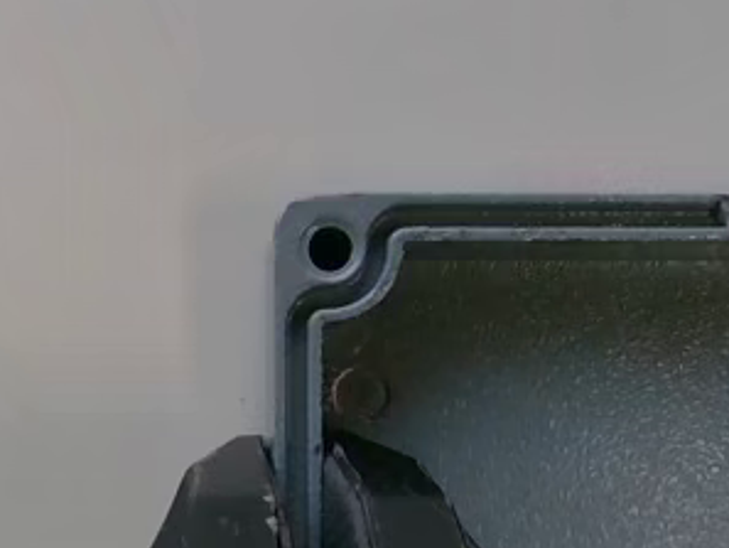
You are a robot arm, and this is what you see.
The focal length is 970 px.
Give me the range from the camera to the spot at pixel [187, 121].
(a) 11.1 centimeters (b) 18.4 centimeters
-> (a) 11.1 centimeters
Tell me the distance from the viewpoint to the spot at pixel [381, 60].
(a) 11.4 centimeters (b) 6.5 centimeters
-> (a) 11.4 centimeters
For this image, determine the depth of the spot at pixel [160, 436].
(a) 10.7 centimeters (b) 6.6 centimeters
-> (a) 10.7 centimeters
What's the as-the-crow-flies distance from the spot at pixel [467, 281] to the spot at pixel [381, 60]?
(a) 2.8 centimeters (b) 1.5 centimeters
-> (a) 2.8 centimeters
